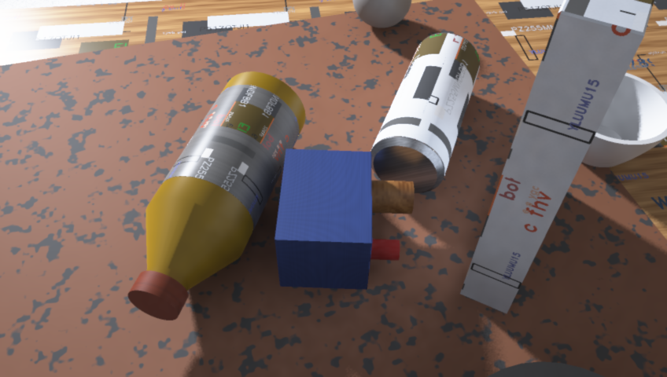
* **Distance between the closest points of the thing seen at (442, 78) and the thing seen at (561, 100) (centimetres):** 3.9
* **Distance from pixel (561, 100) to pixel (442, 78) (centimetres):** 19.0
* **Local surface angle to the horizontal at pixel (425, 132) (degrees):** 17
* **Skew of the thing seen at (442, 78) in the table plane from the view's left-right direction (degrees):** 70
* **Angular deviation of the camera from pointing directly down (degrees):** 40
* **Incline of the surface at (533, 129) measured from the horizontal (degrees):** 90
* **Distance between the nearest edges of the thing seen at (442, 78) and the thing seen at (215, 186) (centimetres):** 5.4
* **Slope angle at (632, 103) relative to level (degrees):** 68
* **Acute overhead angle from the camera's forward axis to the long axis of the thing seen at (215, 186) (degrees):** 16
